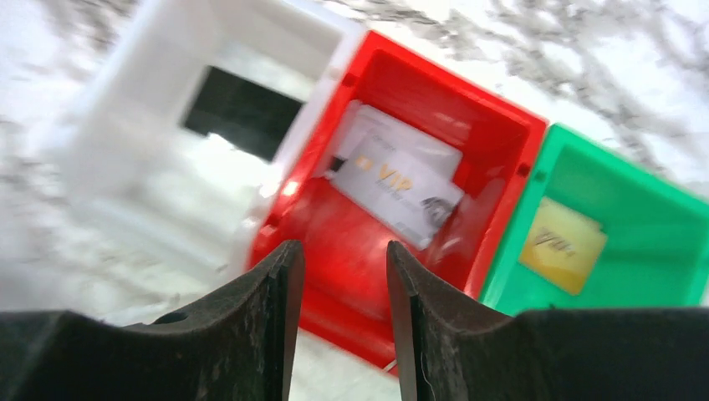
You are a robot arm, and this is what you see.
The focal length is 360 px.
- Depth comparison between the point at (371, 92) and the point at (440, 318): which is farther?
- the point at (371, 92)
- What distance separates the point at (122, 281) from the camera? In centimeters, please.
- about 25.4 centimetres
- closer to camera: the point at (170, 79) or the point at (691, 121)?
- the point at (170, 79)
